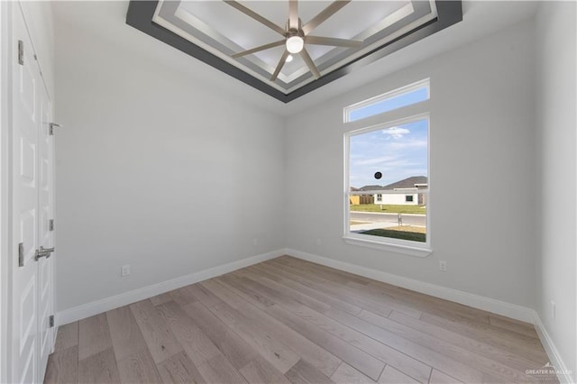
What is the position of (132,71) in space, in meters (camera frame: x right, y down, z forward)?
(-1.90, -1.47, 2.62)

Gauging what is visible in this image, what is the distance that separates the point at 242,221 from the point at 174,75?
7.90ft

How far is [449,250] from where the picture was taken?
2562 millimetres

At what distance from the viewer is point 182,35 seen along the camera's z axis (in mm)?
2361

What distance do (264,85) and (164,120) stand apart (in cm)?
156

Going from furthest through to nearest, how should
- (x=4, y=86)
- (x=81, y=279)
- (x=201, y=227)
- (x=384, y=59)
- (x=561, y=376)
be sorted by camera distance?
(x=201, y=227) → (x=384, y=59) → (x=81, y=279) → (x=561, y=376) → (x=4, y=86)

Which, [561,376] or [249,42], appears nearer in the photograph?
[561,376]

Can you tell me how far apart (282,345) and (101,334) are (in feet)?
5.54

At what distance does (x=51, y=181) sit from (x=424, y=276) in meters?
4.10

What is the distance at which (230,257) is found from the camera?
3.58 metres

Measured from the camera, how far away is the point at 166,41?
238cm

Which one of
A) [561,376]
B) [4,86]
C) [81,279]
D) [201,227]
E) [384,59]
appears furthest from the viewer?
[201,227]

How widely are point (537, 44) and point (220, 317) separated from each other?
4.12m

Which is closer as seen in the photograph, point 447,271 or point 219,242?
point 447,271

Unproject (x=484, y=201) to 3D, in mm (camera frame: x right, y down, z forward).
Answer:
(2161, 104, 2357)

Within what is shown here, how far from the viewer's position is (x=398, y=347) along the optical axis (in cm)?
181

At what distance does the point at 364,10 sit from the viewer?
230 centimetres

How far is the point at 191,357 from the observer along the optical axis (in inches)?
67.4

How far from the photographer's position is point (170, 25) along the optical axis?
87.8 inches

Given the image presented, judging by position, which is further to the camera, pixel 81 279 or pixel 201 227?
pixel 201 227

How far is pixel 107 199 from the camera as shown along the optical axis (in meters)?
2.42

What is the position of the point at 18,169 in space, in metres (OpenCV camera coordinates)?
(-1.18, -0.10, 0.93)

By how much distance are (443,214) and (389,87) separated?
187 cm
